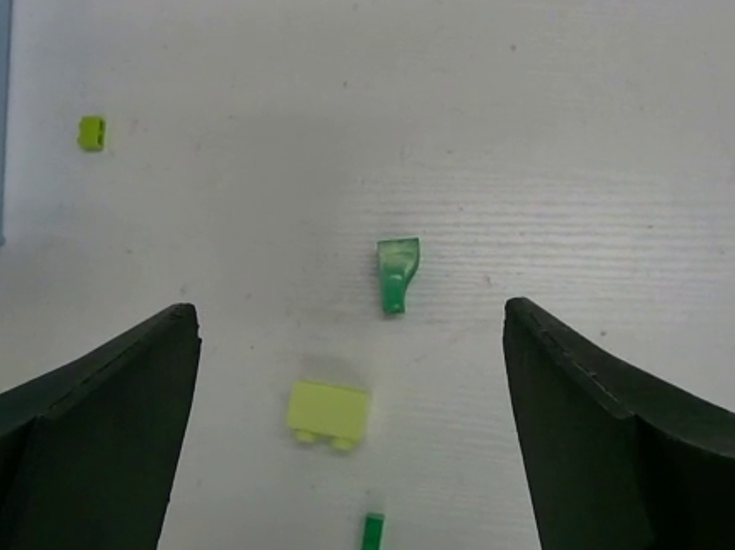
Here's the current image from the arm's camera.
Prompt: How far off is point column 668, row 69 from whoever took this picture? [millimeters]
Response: Close to 321 millimeters.

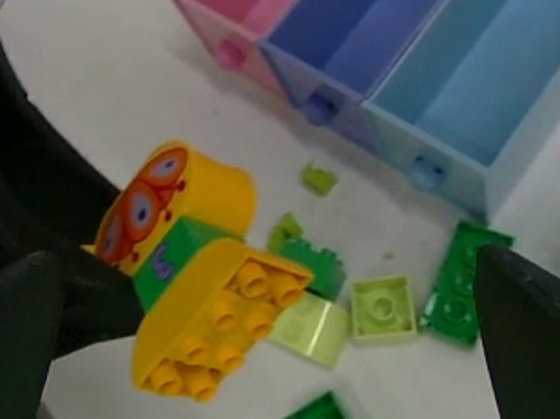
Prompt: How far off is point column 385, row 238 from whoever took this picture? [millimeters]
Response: Close to 413 millimeters.

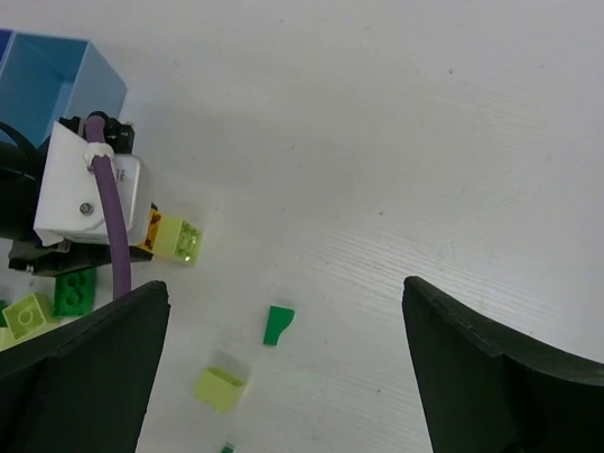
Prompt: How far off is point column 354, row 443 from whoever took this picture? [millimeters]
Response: Close to 347 millimeters.

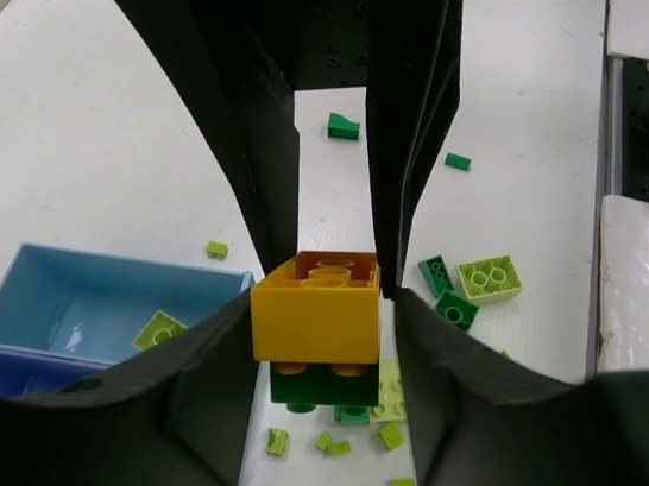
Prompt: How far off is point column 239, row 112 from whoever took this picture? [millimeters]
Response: Close to 128 millimeters.

